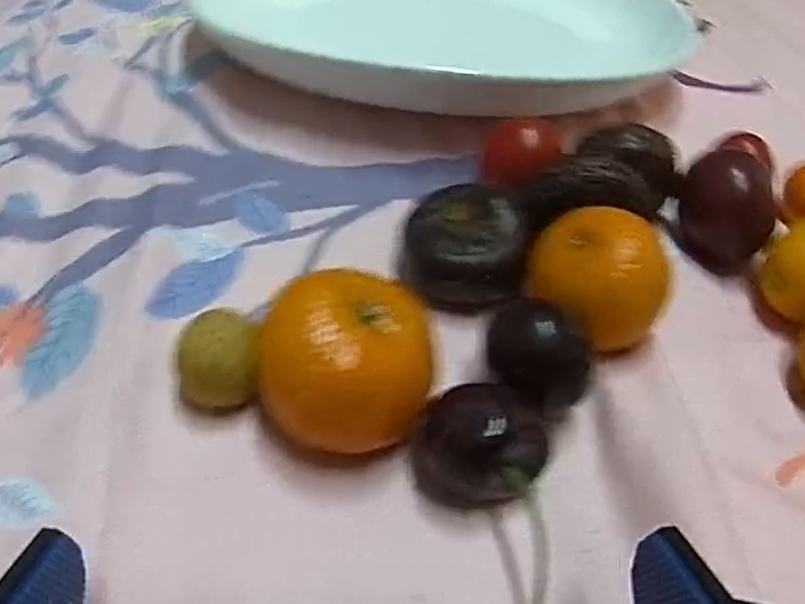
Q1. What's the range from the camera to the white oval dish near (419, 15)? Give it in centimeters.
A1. 33.7

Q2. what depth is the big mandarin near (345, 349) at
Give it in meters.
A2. 0.149

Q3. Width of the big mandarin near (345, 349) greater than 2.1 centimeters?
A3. Yep.

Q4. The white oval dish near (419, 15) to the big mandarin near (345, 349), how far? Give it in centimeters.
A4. 26.1

